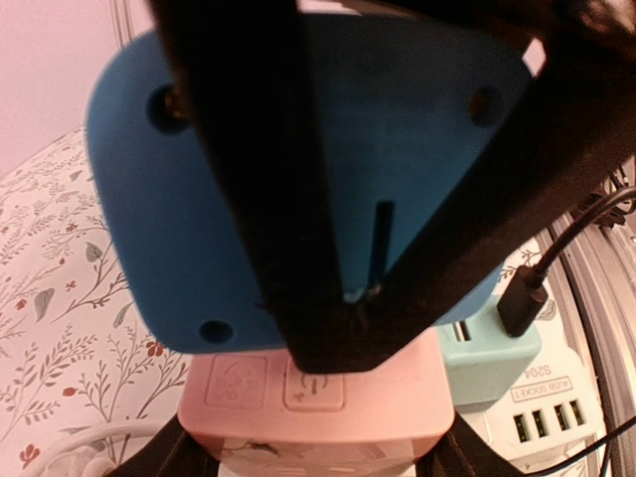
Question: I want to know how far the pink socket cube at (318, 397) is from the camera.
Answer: About 63 mm

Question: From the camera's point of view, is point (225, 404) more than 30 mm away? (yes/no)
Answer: Yes

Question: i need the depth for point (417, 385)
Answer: About 64 mm

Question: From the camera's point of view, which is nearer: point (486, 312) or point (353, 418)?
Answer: Point (353, 418)

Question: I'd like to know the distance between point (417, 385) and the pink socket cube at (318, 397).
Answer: About 21 mm

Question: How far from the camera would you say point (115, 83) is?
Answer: About 32 mm

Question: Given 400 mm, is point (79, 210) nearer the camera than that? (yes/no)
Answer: Yes

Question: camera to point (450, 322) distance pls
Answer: About 61 mm

